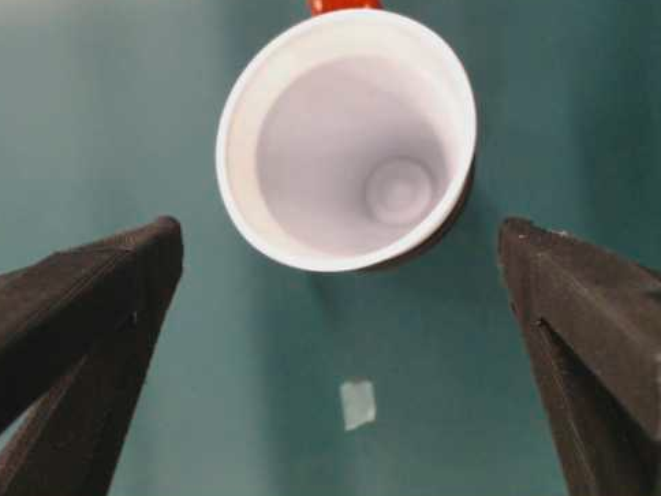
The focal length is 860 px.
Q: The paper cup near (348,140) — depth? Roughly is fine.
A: About 30 cm
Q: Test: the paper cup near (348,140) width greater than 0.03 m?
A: Yep
